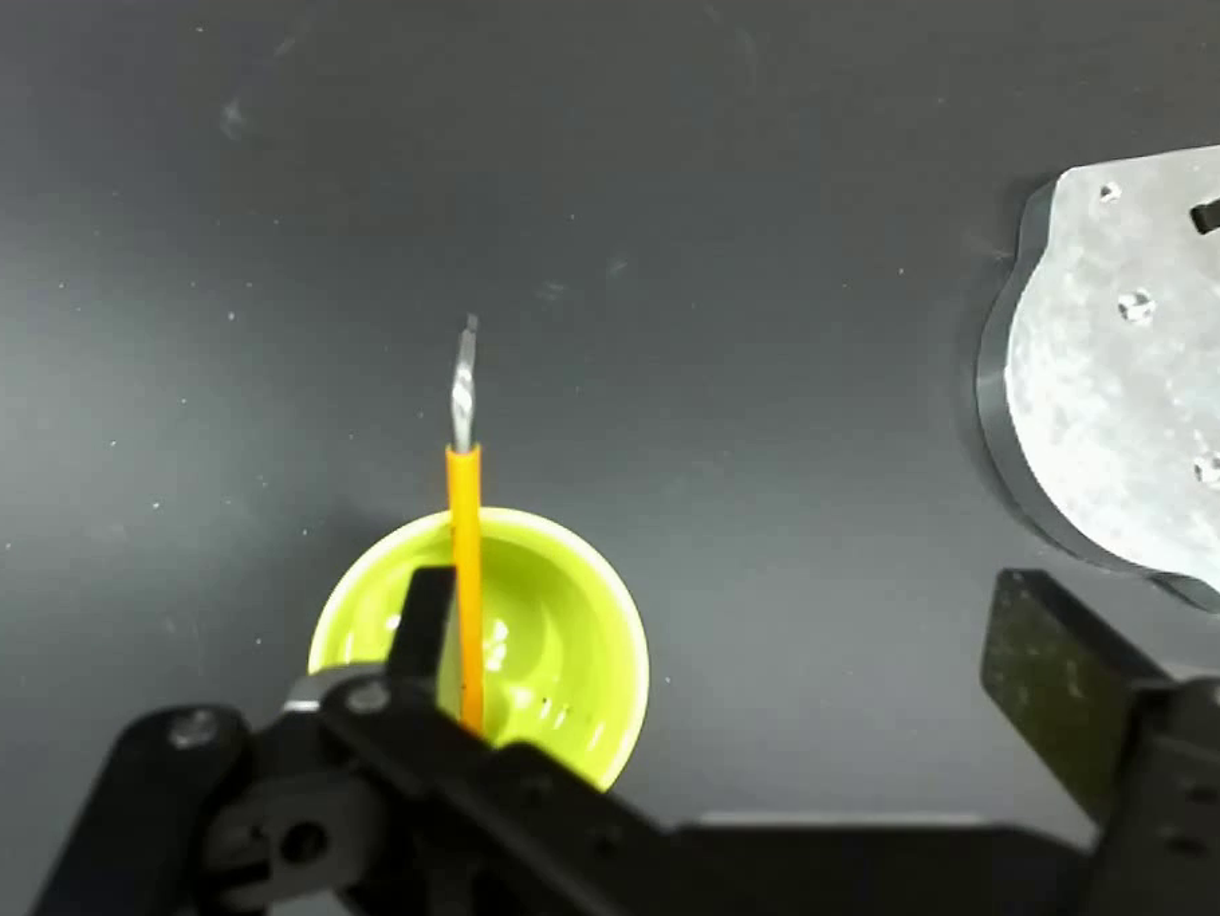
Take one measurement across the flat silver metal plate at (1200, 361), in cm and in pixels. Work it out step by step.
Real size ≈ 18.3 cm
Opposite edges: (1187, 149), (1187, 601)
Size in the image = 601 - 149 = 452 px
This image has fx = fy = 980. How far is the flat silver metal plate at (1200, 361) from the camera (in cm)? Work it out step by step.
Depth = focal length * real size / size in the image = 980 * 18.3 / 452 = 39.7 cm
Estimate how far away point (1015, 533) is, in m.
0.390
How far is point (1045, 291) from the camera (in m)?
0.382
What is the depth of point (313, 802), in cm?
11.2
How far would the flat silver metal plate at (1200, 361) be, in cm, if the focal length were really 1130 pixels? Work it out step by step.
Depth = focal length * real size / size in the image = 1130 * 18.3 / 452 = 45.8 cm
